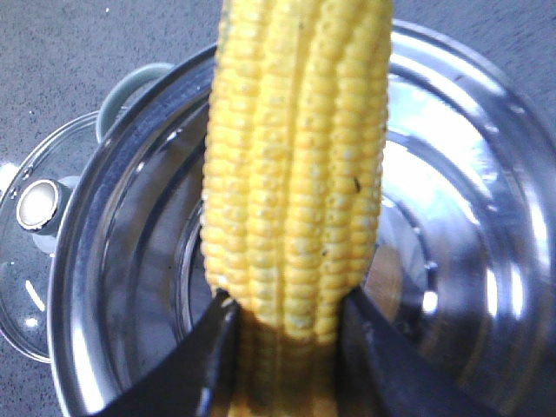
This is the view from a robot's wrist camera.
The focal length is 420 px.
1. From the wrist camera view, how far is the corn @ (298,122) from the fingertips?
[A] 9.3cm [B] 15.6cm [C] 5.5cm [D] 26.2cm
[C]
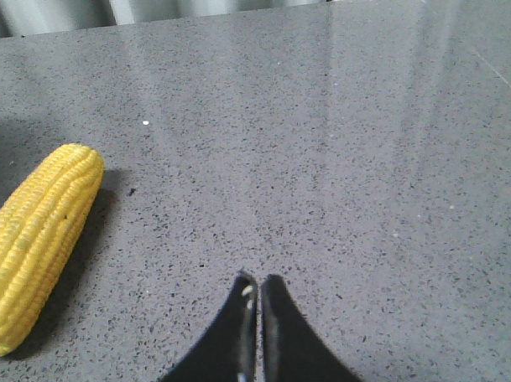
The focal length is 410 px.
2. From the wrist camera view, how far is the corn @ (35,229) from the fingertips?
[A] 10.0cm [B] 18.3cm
[B]
